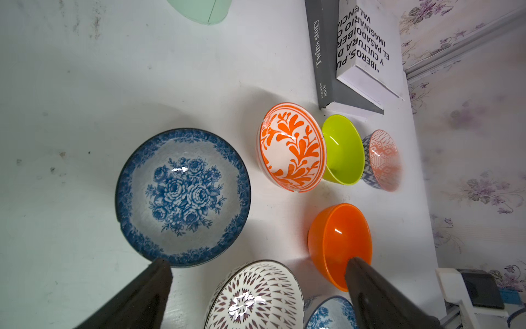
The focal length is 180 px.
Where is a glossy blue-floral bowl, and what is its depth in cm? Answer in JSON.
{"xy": [183, 191], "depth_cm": 21.2}
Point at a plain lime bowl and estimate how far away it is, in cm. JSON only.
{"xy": [346, 155], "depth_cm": 34.7}
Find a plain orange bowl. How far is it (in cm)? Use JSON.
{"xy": [340, 240], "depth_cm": 31.0}
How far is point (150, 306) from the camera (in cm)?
7.9
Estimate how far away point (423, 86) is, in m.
0.681
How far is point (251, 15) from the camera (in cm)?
32.5
